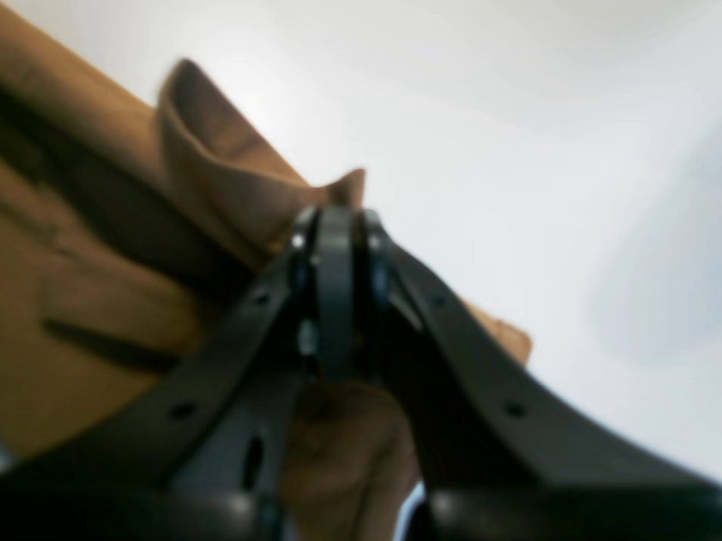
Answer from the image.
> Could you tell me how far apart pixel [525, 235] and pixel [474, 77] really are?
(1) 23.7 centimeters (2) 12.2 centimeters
2
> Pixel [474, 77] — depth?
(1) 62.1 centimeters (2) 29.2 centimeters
2
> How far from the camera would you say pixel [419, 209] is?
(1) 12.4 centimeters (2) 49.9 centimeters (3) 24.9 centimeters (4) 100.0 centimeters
3
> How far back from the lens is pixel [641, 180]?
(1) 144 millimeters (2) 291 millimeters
2
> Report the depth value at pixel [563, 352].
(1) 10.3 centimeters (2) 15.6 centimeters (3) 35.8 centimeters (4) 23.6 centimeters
4
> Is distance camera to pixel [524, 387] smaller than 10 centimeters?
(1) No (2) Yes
2
